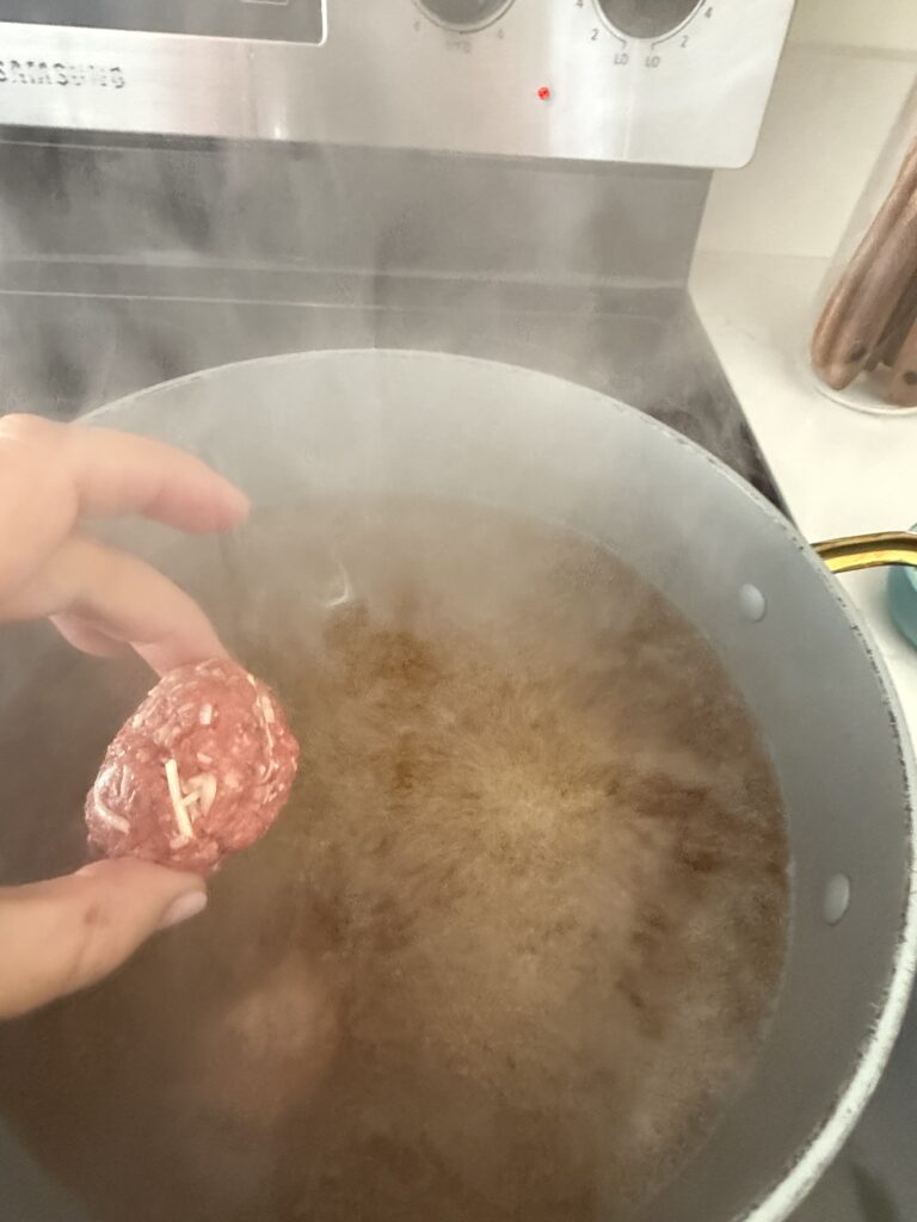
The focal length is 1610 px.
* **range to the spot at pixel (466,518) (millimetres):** 368
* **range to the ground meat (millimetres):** 276
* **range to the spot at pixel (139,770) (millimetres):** 278
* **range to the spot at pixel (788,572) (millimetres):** 307
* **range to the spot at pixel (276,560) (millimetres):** 358
